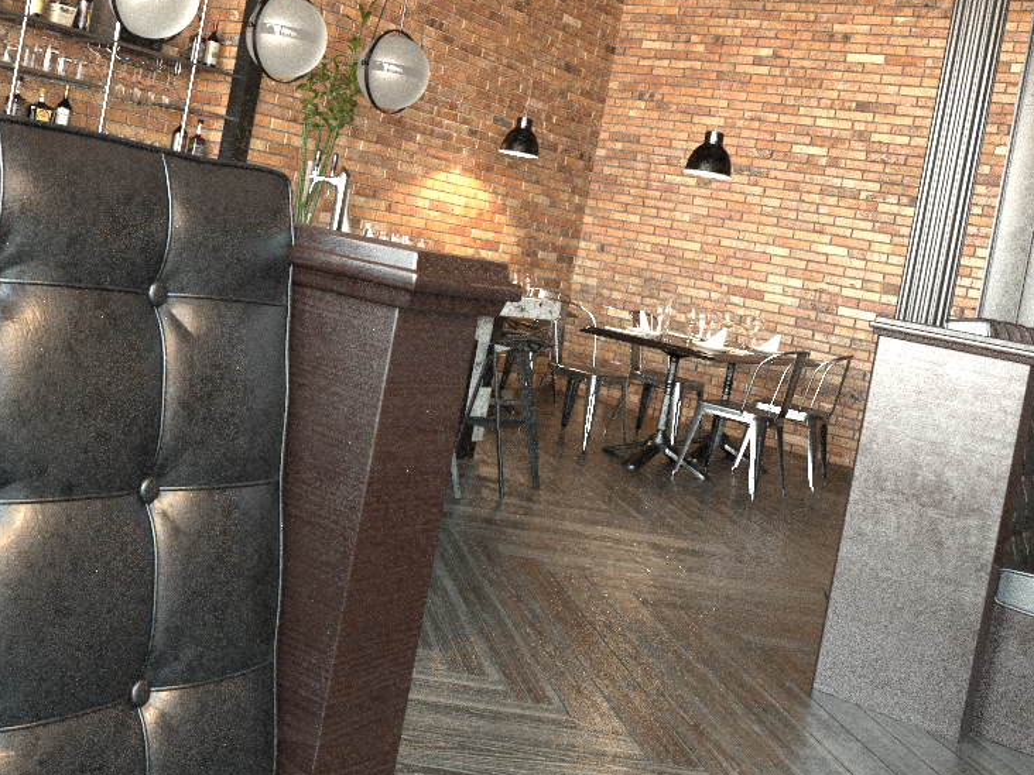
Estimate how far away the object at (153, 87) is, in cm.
690.6
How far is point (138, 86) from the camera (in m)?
6.782
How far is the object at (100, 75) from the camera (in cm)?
684.1
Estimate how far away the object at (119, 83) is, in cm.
692.8
